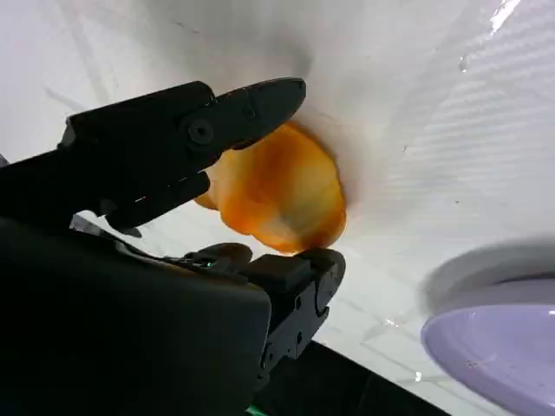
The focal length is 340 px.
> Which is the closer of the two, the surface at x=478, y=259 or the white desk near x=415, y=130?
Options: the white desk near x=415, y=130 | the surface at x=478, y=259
the white desk near x=415, y=130
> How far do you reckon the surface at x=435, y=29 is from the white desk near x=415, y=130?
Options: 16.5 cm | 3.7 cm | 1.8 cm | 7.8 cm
3.7 cm
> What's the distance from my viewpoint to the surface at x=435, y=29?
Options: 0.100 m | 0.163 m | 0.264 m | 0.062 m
0.100 m
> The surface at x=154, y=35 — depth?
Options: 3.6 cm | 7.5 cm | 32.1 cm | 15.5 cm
15.5 cm
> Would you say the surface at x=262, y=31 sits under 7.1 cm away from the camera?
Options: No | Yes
No
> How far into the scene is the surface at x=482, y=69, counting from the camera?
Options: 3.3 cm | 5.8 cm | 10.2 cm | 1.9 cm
10.2 cm
